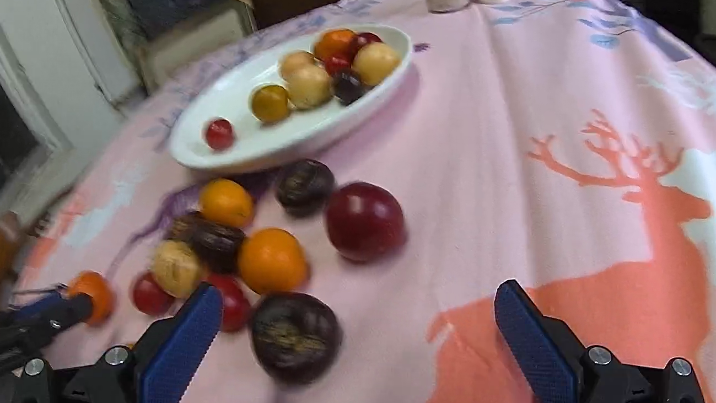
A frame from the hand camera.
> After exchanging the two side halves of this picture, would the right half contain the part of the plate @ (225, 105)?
yes
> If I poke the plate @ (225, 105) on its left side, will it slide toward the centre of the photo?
yes
